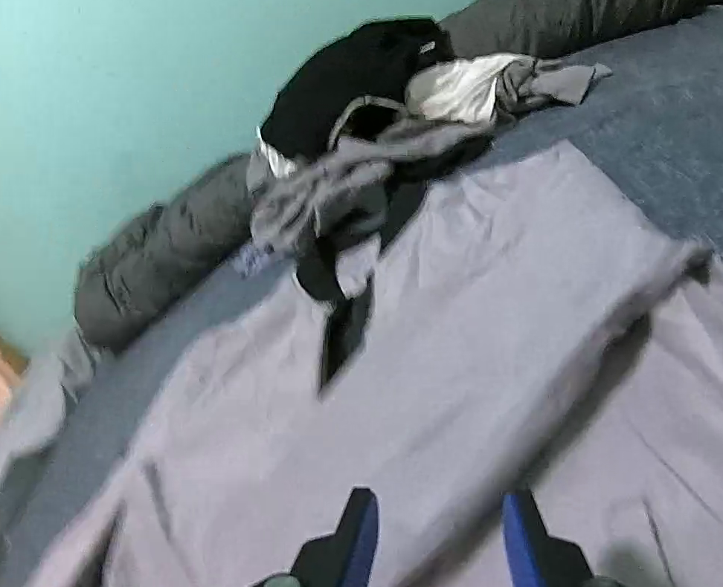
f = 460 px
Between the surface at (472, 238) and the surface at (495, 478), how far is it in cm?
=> 22.0
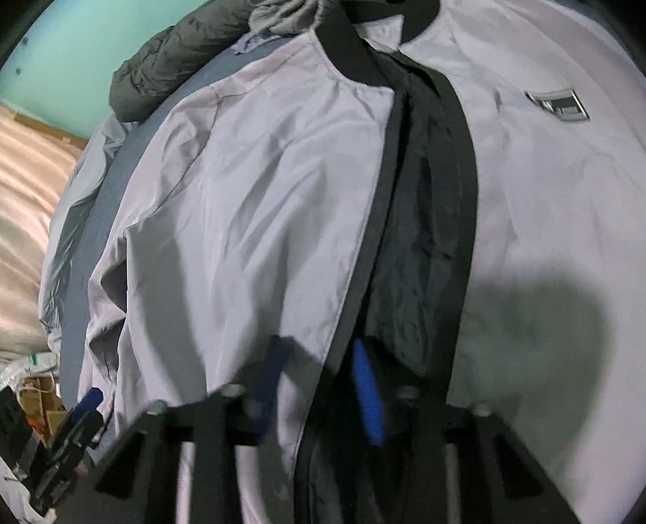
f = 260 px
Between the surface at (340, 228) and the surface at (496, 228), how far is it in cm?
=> 6.8
